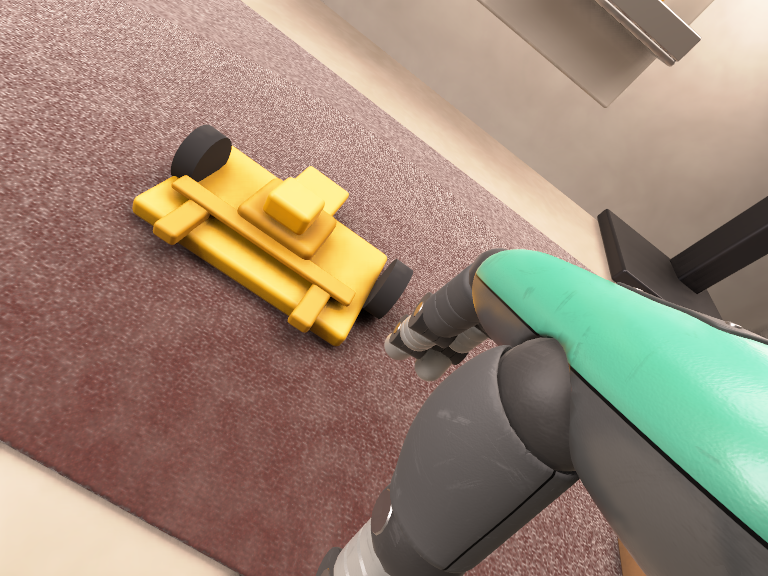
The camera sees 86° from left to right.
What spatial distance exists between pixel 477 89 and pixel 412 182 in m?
1.439

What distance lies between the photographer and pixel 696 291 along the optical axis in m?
1.435

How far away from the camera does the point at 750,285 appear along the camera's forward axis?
7.360ft

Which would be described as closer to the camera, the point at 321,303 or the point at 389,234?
the point at 321,303

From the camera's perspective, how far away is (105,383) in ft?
1.218

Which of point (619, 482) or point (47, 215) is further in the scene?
point (47, 215)

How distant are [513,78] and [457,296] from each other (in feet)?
7.117

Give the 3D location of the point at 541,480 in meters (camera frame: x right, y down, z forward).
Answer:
(0.034, 0.042, 0.089)

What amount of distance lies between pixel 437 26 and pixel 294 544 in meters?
2.192

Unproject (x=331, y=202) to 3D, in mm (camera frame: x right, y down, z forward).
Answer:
(-81, -132, 633)

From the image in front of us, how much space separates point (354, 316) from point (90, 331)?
0.935ft

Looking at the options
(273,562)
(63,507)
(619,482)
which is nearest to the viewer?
(619,482)

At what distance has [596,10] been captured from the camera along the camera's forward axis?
114.4 centimetres

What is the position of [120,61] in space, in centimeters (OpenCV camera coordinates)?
(-41.4, -35.6, 64.2)

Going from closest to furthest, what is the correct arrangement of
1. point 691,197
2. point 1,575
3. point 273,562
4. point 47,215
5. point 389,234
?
point 1,575 → point 273,562 → point 47,215 → point 389,234 → point 691,197

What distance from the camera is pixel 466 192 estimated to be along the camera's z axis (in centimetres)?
103.4

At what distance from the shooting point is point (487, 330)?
0.443ft

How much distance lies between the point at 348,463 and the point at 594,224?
4.473 feet

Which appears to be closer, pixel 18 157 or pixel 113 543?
pixel 113 543

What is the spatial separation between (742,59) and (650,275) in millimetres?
1204

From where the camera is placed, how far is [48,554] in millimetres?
296

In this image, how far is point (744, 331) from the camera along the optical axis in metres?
0.078

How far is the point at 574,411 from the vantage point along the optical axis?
82 millimetres
